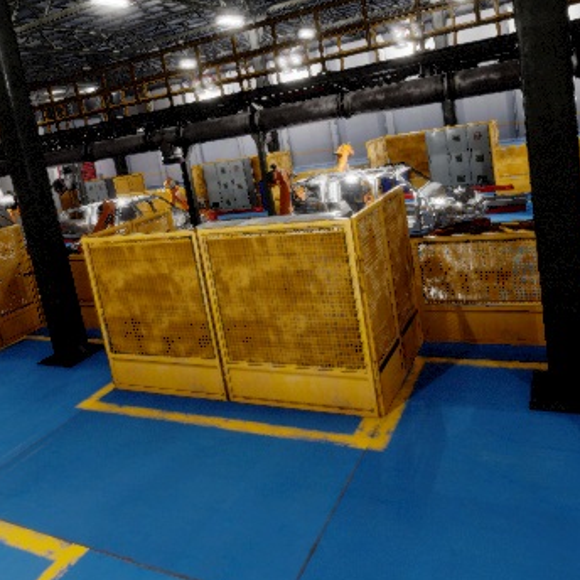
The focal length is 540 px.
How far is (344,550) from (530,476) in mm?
1757

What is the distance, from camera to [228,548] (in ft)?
15.6

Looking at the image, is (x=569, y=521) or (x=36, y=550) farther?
(x=36, y=550)

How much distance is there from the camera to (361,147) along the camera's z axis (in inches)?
1449

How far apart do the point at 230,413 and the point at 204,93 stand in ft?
126

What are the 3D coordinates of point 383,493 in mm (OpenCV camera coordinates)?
(810, 1733, 5105)

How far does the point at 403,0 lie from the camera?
97.1 feet

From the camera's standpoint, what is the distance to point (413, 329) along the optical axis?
751cm

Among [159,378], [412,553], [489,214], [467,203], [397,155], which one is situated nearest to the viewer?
[412,553]

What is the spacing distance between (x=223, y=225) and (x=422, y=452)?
11.1 ft

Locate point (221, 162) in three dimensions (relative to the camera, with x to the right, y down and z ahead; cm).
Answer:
(-295, -556, 2246)

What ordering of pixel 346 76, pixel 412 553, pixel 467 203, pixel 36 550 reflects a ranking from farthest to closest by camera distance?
pixel 467 203, pixel 346 76, pixel 36 550, pixel 412 553

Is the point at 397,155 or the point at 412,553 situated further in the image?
the point at 397,155

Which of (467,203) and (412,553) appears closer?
(412,553)

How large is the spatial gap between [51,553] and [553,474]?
14.5 ft

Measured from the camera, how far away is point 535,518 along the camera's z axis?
15.0 ft

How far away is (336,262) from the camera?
5.82 m

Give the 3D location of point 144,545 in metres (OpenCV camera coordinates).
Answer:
(-1.26, 2.13, 4.95)

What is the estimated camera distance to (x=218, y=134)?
11506 millimetres

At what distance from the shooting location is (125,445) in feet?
21.4

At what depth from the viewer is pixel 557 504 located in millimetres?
4670

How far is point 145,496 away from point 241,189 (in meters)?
18.1

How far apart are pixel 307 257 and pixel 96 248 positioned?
317 centimetres
